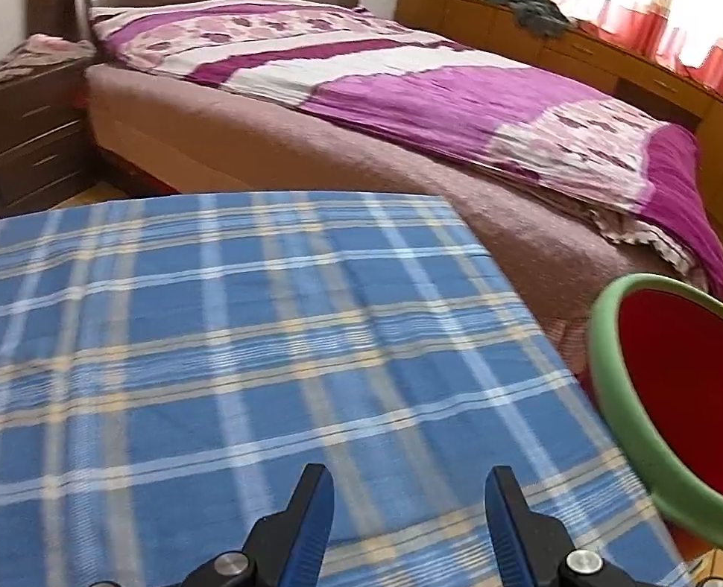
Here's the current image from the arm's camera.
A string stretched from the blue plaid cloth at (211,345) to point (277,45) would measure 151.7 centimetres.
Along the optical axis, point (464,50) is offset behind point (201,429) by 176.4 centimetres.
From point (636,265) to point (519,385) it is 49.8 centimetres.
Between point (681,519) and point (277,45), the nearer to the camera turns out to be point (681,519).
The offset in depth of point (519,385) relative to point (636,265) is -35.6 centimetres.
